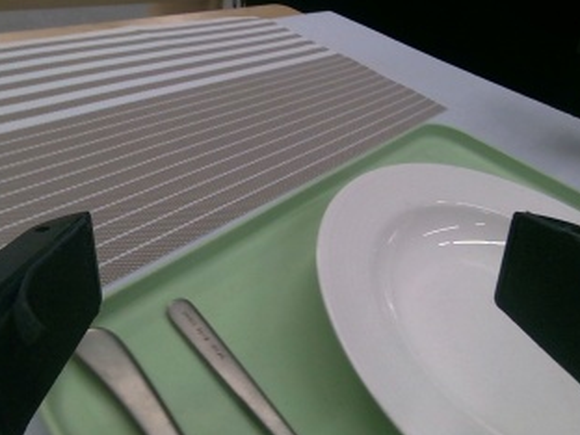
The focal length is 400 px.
(1) Next, the distance between the spot at (x=437, y=82) and the plate located at (x=458, y=303). (Unit: cm)
Solution: 35.6 centimeters
(2) Next, the distance between the spot at (x=530, y=106) and the spot at (x=177, y=34). (Unit: cm)
Solution: 42.8 centimeters
(3) Next, the distance between the spot at (x=13, y=15) and the spot at (x=443, y=255). (Unit: cm)
Solution: 165.2 centimeters
(4) Next, the distance between the spot at (x=378, y=290) and the spot at (x=439, y=313). (Unit: cm)
Solution: 4.1 centimeters
(5) Give me the depth of the plate located at (x=458, y=303). (Unit: cm)
Solution: 23.6 centimeters
(6) From this vantage point, how far off is the spot at (x=530, y=106)? (Unit: cm)
Solution: 51.0 centimeters
